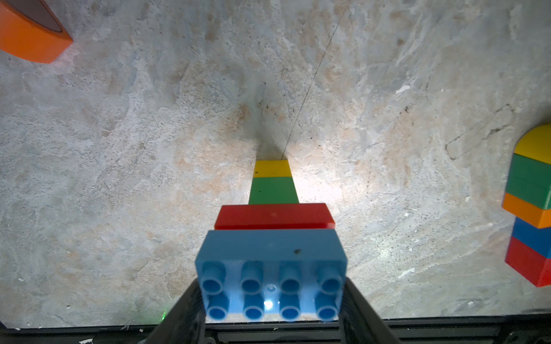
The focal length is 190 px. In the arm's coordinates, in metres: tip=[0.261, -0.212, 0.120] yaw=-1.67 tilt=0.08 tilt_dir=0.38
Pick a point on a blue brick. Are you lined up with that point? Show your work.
Blue brick: pixel (271, 253)
Where the gripper would land: (272, 285)
Offset right in the image ≈ 0.000 m
Offset up in the image ≈ 0.022 m
Image right, in the arm's axes = (cos(yaw), sin(yaw)) = (cos(-1.67), sin(-1.67)) = (-0.099, -0.995)
Image up, in the arm's axes = (-sin(yaw), cos(yaw)) = (0.995, -0.099)
Move = offset right * image right + offset up * image up = 0.000 * (-0.099, -0.995) + 0.022 * (0.995, -0.099) = (0.022, -0.002) m
Target = tip + move = (0.261, -0.212) + (0.022, -0.002) = (0.283, -0.214) m
Length of the move = sqrt(0.022^2 + (-0.002)^2) = 0.022 m
Lined up (within 0.02 m)? 0.022 >= 0.02, so no
